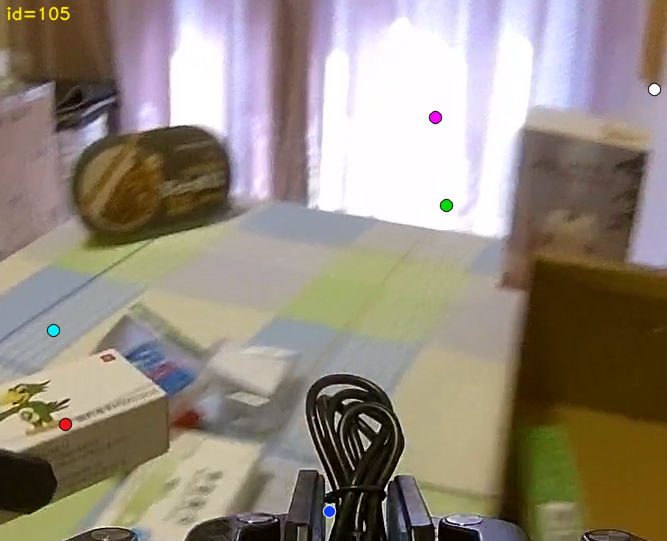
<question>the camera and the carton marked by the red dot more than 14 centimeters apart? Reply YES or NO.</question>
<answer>YES</answer>
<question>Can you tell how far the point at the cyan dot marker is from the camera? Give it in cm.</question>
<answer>approximately 59.4 centimeters</answer>
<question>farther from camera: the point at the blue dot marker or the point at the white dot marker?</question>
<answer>the point at the white dot marker</answer>
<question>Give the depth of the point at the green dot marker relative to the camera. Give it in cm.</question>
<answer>approximately 167.1 centimeters</answer>
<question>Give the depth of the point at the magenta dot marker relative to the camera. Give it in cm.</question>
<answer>approximately 159.0 centimeters</answer>
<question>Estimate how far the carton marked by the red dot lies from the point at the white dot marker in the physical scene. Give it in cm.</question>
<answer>approximately 108.2 centimeters</answer>
